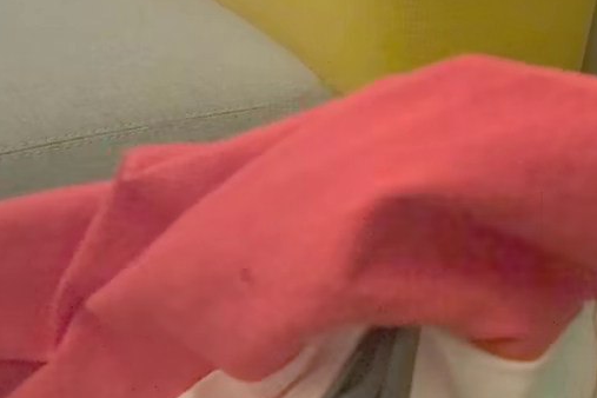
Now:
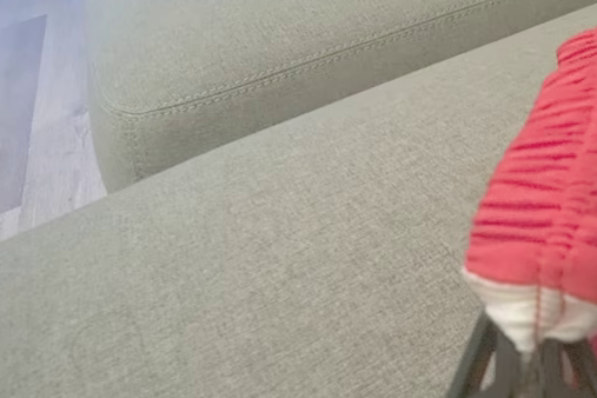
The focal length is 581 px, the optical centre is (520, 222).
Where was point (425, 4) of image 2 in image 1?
[24, 129]
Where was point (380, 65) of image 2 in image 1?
out of view
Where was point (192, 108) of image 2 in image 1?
out of view
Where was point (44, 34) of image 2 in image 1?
out of view
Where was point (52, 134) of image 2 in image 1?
out of view
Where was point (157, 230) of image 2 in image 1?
out of view
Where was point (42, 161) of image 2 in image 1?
out of view
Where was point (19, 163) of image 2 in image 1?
out of view
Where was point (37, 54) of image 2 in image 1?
out of view
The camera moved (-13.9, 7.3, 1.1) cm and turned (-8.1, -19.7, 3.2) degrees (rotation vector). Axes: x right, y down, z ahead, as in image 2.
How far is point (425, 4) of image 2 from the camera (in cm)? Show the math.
Match in image 1: (24, 129)
Lens distortion: too large to triangulate
Depth by eye ≈ 52.8 cm
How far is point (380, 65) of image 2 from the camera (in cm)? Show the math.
Match in image 1: out of view, so can't triangulate
Depth by eye ≈ 51.0 cm
